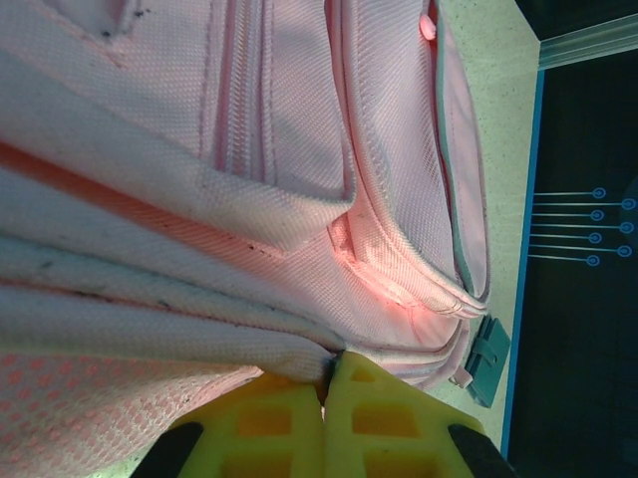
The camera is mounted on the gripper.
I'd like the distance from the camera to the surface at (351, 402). 6.8 centimeters
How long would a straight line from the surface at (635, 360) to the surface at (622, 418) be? 8.9 centimeters
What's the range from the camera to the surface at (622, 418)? 57.4 centimeters
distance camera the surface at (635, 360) 57.1 centimeters
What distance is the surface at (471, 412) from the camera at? 52.9 centimeters
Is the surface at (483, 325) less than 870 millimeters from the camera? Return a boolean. true
